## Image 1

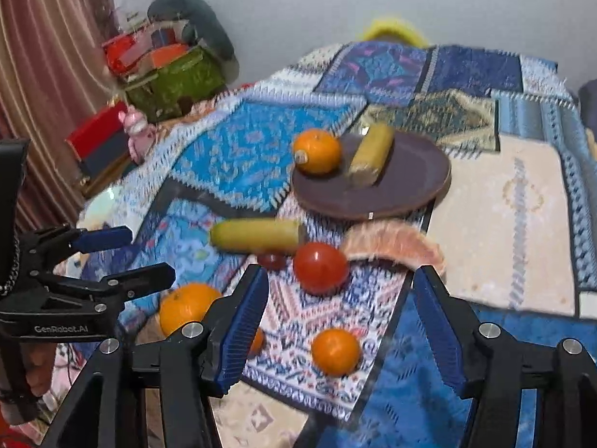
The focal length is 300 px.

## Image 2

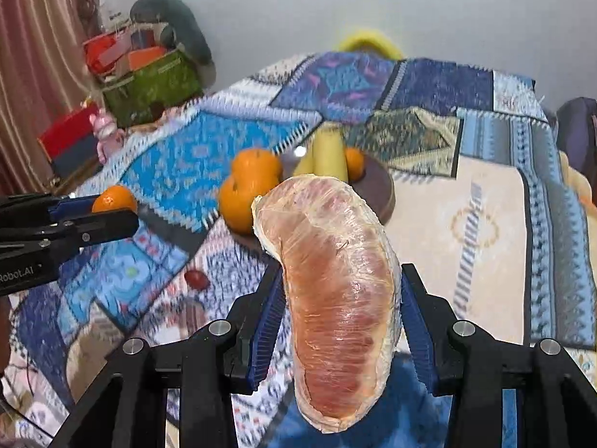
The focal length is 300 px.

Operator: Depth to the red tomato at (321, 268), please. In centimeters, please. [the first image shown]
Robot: ~24.4 centimetres
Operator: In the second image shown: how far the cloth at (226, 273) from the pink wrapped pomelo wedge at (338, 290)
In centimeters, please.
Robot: ~20.7 centimetres
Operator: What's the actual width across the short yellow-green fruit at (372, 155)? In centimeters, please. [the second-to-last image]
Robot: ~3.8 centimetres
